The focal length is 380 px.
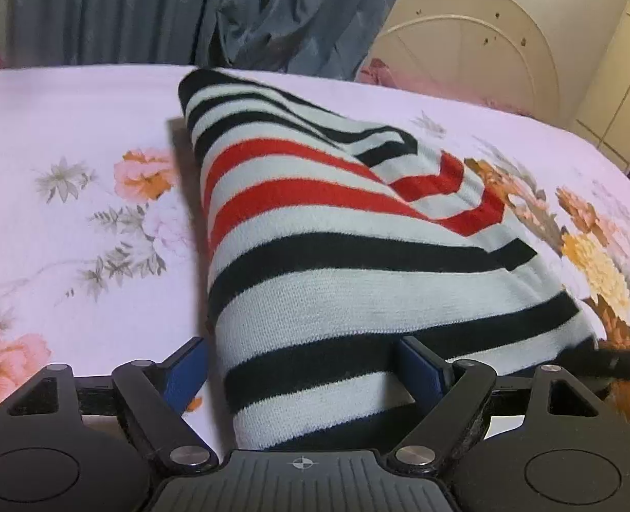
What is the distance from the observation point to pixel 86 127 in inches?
10.79

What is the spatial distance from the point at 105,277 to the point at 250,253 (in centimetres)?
8.9

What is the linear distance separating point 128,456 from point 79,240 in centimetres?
17.7

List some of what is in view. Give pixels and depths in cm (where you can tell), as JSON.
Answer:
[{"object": "bed", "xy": [20, 215], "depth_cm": 18.9}, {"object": "folded striped garment", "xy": [329, 257]}]

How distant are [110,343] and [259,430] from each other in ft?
0.289

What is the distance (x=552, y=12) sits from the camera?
1.536 metres

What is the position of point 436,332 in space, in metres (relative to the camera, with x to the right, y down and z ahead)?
(0.053, 0.033, 0.161)

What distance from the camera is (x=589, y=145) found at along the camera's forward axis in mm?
772

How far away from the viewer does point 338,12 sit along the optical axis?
3.988 feet

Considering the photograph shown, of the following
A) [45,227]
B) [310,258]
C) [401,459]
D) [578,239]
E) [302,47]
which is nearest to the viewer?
[401,459]

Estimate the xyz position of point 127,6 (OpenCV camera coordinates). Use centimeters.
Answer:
(-63.7, -85.8, 101.1)

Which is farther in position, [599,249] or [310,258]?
[599,249]

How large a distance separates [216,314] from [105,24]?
1.393 meters

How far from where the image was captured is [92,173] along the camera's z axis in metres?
0.238

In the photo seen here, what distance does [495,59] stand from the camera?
1678 mm

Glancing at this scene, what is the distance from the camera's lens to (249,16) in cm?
117.5

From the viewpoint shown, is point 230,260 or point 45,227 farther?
point 45,227

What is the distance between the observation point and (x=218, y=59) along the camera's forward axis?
126.8 cm
